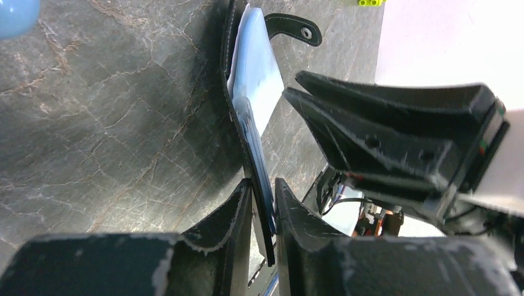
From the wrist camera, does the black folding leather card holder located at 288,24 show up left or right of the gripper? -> right
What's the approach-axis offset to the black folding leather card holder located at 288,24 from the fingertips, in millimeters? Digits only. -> 113
